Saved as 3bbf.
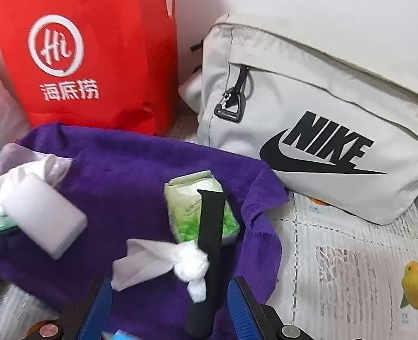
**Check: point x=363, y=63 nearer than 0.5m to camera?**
yes

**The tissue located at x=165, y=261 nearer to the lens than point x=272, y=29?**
yes

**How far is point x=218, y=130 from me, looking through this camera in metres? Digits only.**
0.288

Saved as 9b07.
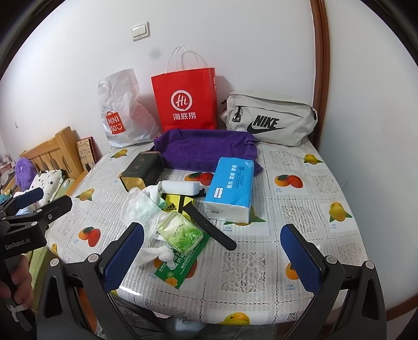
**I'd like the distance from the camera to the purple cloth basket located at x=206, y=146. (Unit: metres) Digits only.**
0.570

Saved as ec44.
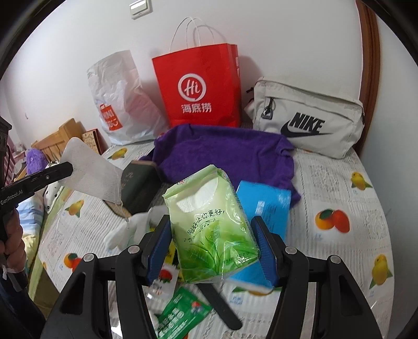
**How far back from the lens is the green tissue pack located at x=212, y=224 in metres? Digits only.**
0.102

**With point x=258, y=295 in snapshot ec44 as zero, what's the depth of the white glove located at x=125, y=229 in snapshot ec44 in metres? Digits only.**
0.049

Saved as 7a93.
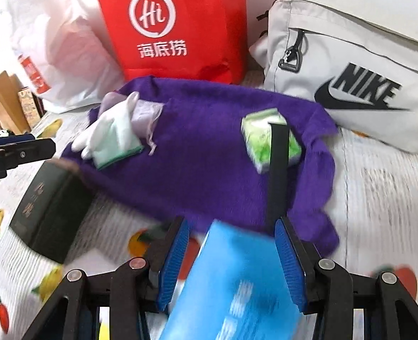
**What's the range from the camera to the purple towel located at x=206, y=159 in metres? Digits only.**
0.276

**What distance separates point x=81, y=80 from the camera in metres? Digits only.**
0.348

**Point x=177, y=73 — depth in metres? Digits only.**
0.345

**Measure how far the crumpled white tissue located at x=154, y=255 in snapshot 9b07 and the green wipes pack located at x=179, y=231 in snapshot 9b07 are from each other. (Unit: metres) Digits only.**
0.068

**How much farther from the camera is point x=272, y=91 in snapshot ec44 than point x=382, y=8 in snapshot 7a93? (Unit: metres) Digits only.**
0.192

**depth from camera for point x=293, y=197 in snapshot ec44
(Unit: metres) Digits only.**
0.284

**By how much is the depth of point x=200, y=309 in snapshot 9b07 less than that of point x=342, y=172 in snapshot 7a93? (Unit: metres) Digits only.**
0.044

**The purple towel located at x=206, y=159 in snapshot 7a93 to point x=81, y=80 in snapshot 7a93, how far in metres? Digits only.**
0.304

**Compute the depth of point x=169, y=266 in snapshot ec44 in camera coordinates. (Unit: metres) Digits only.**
0.208

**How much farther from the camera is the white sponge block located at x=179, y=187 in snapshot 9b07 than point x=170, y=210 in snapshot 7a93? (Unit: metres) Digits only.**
0.152

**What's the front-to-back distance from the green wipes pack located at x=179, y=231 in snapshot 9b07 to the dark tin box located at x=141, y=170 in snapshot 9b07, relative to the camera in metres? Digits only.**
0.109

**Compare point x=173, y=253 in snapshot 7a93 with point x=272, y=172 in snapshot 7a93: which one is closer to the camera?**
point x=173, y=253 in snapshot 7a93

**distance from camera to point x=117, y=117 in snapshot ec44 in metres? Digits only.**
0.413

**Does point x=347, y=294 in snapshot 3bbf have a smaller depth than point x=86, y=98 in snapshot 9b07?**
yes

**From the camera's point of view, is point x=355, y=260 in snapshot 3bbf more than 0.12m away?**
yes

